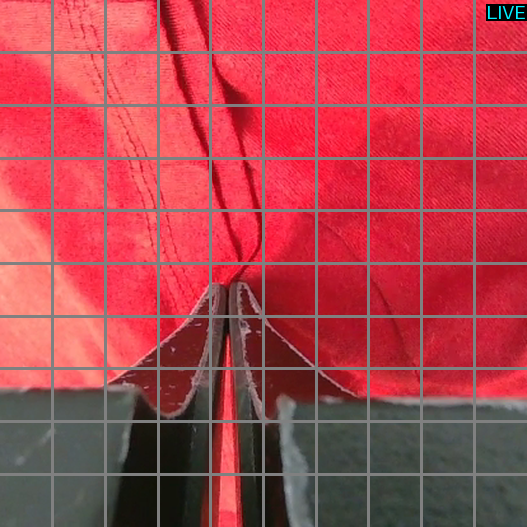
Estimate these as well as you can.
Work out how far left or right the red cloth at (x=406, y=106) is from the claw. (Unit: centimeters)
4.2 cm to the right
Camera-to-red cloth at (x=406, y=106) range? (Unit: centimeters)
about 11.5 cm
